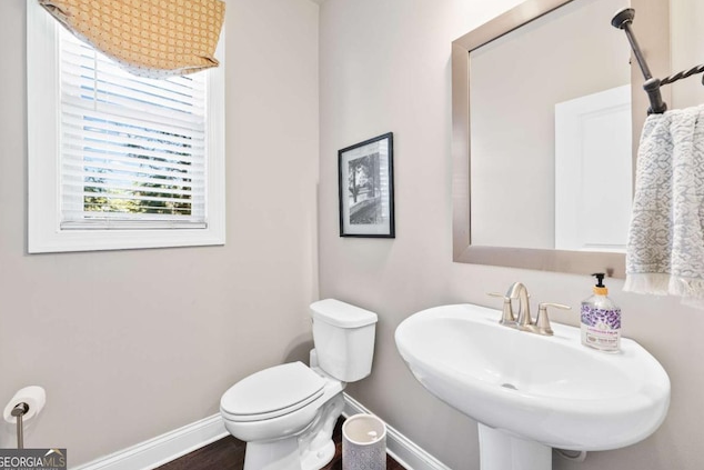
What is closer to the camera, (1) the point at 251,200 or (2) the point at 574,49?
(2) the point at 574,49

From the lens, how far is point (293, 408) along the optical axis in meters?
1.20

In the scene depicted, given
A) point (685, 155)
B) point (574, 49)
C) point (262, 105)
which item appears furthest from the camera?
point (262, 105)

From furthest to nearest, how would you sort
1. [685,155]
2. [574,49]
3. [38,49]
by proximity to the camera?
1. [38,49]
2. [574,49]
3. [685,155]

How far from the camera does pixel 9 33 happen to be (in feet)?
3.80

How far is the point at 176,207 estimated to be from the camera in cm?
156

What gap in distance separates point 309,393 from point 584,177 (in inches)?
50.3

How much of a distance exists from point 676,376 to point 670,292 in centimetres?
35

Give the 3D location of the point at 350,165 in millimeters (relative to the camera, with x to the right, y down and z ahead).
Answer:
(-9, -403, 1719)

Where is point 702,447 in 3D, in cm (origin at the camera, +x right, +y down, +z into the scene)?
(84, 51, 72)

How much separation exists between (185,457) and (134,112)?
1.72 metres

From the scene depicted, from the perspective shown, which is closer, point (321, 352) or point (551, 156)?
point (551, 156)

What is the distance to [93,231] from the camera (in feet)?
4.35

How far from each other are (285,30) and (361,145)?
94cm

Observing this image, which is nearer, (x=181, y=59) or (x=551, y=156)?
(x=551, y=156)

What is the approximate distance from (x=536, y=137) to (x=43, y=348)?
6.79 feet

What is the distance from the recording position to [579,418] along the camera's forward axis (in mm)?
531

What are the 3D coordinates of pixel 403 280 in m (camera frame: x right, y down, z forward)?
(0.25, 0.22, 1.43)

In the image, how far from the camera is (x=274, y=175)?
1.82 metres

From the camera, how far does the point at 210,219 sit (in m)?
1.61

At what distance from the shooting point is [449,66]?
1.23 metres

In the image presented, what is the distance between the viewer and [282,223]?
1.86 metres

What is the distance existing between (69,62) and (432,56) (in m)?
1.57
